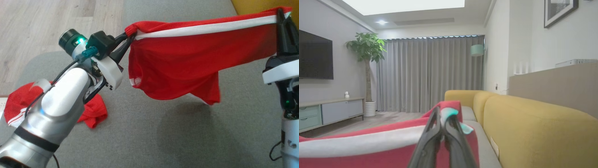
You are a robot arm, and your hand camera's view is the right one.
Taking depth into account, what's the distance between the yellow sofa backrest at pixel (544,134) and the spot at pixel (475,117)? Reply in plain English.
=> In the real scene, the yellow sofa backrest at pixel (544,134) and the spot at pixel (475,117) are separated by 54.6 in, point to point.
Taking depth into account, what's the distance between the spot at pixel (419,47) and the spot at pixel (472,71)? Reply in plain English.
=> In the real scene, the spot at pixel (419,47) and the spot at pixel (472,71) are separated by 61.9 in, point to point.
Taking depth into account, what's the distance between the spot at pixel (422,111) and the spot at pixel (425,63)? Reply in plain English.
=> In the real scene, the spot at pixel (422,111) and the spot at pixel (425,63) are separated by 52.4 in, point to point.
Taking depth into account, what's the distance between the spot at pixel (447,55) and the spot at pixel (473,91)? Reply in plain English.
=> In the real scene, the spot at pixel (447,55) and the spot at pixel (473,91) are separated by 55.8 in, point to point.
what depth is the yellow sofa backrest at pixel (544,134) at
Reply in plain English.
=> The estimated depth of the yellow sofa backrest at pixel (544,134) from the camera is 20.2 in.
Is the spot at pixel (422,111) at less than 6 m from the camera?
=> Yes.
